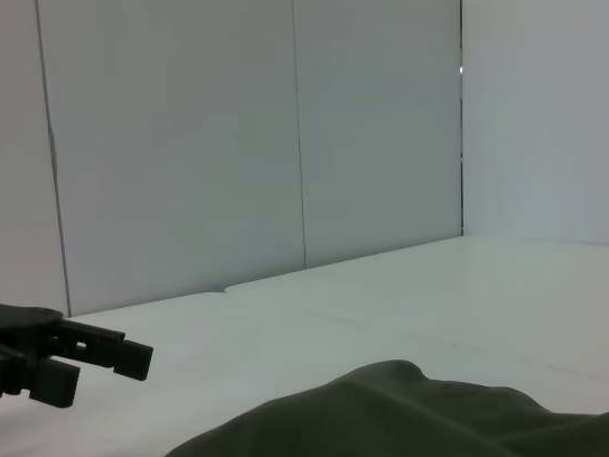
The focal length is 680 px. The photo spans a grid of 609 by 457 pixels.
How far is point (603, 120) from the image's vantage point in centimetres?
111.2

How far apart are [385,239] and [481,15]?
0.45 meters

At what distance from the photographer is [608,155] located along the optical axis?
111.5 centimetres

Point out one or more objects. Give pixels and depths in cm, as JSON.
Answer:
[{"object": "shirt", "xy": [433, 442], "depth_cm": 31.4}]

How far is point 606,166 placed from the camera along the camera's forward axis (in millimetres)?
1120

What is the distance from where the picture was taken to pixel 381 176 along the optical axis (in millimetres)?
1205

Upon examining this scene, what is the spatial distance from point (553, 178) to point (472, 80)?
0.25m

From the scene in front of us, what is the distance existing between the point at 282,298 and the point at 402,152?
45.4cm

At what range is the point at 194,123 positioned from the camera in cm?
95.8

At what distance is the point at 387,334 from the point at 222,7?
539mm

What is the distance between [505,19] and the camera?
1.23 metres

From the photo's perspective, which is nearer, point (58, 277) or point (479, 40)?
point (58, 277)

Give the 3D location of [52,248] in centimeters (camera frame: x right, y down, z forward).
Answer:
(-31.1, 2.4, 84.7)

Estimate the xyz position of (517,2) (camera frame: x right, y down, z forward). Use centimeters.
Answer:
(37.6, -39.7, 120.3)

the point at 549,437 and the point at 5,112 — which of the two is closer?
the point at 549,437

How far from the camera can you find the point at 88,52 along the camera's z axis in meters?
0.86

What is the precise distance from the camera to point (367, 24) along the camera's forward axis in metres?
1.15

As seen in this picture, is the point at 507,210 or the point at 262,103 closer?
the point at 262,103
